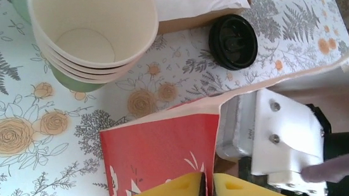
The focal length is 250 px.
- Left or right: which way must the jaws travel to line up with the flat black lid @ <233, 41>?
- From what I can see, right.
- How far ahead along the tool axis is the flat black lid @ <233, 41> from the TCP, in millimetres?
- About 347mm, forward only.
